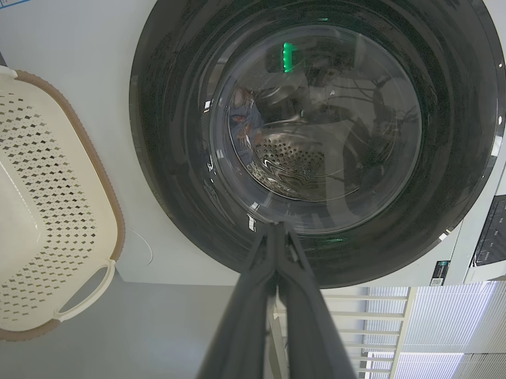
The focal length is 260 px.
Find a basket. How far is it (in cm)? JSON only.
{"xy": [36, 174], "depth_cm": 38.4}
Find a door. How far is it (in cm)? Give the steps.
Pixel: (168, 106)
Opposite edges: (134, 144), (494, 144)
Size in pixels = 494 - 134 = 360 px
Actual size: about 44.5 cm
Depth = focal length * actual size / size in pixels = 260 * 44.5 / 360 = 32.1 cm
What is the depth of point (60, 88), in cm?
35.6
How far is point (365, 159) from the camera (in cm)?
37.4
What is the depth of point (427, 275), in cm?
43.9
